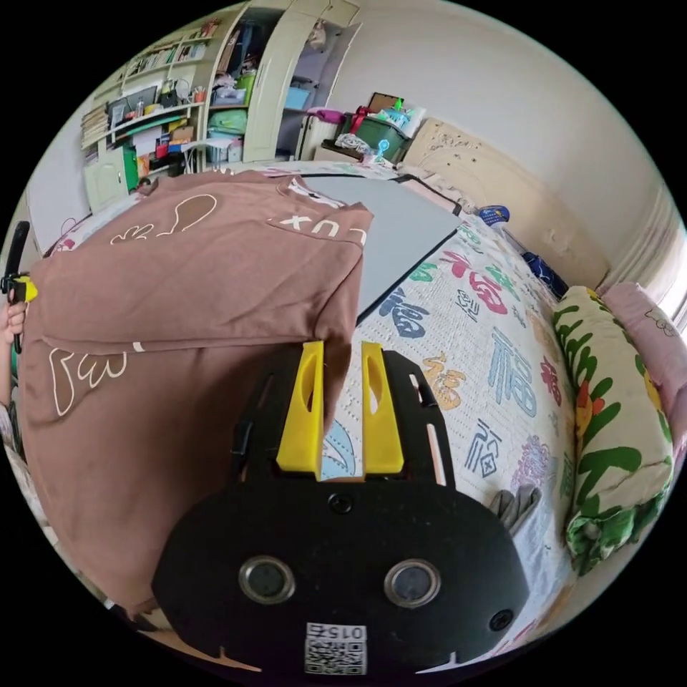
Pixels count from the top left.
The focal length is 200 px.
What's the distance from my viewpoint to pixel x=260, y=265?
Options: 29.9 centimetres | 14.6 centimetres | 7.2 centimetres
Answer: 29.9 centimetres
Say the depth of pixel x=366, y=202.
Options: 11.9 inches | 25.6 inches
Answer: 25.6 inches
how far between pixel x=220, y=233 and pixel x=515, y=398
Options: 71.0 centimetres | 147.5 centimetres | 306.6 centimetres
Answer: 71.0 centimetres
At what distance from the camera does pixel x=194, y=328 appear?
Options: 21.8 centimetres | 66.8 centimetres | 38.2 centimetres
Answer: 21.8 centimetres
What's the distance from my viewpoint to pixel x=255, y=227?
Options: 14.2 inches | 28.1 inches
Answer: 14.2 inches
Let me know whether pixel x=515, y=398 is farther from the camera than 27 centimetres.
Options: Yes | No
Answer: Yes
